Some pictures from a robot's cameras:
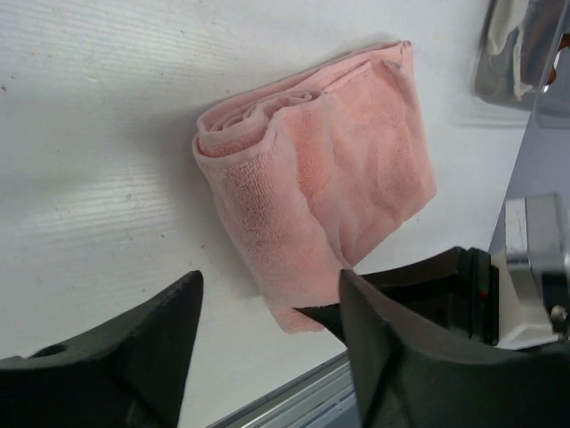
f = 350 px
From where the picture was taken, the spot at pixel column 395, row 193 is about 34.7 centimetres away.
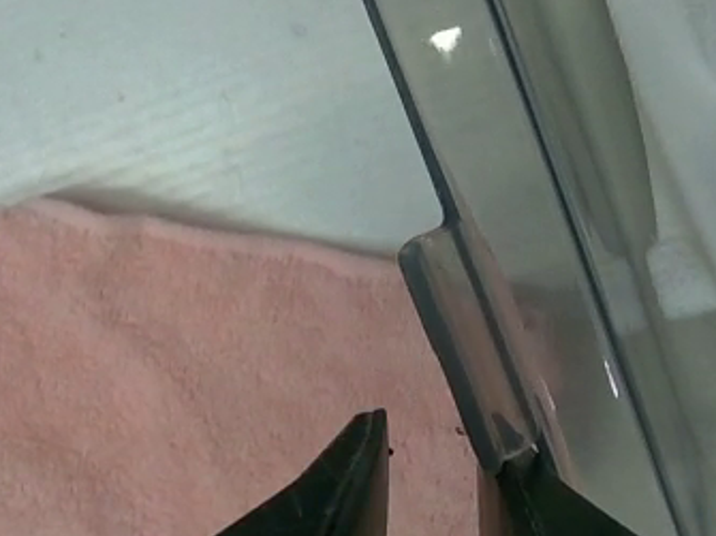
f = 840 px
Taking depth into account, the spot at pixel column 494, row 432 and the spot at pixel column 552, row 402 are 10.7 centimetres apart.
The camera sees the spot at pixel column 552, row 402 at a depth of 22.0 centimetres.
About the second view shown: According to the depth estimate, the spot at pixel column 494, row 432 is 11.9 centimetres from the camera.
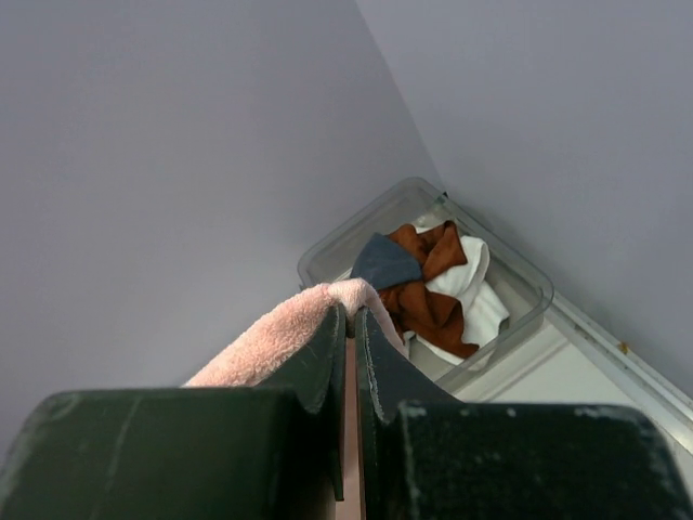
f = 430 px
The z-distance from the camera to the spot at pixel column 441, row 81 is 58.9 centimetres.
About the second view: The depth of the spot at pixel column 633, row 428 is 21.4 centimetres.
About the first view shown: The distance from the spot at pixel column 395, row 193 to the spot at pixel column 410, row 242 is 13.6 centimetres.
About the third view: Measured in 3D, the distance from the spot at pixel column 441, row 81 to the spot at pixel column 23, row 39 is 54.7 centimetres.
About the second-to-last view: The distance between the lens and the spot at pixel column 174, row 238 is 22.8 centimetres.
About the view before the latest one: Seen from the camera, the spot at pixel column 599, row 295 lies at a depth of 20.9 centimetres.
